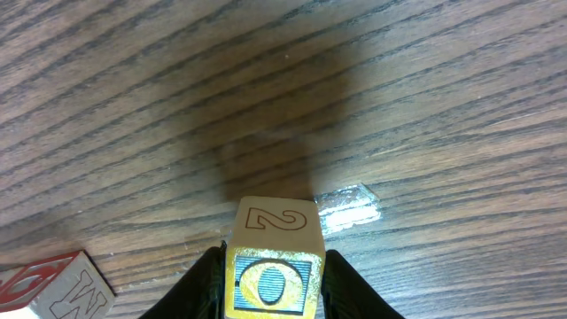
Q: How far off is the pale wooden cube @ x=276, y=245 from whoever took this picture?
A: The distance from the camera to the pale wooden cube @ x=276, y=245 comes out to 8.8 centimetres.
Q: Need the left-right offset of the pale wooden cube @ x=276, y=245 wrt the fingertips.
A: Lining my fingers up with the pale wooden cube @ x=276, y=245 takes a sideways move of 0.1 centimetres to the left.
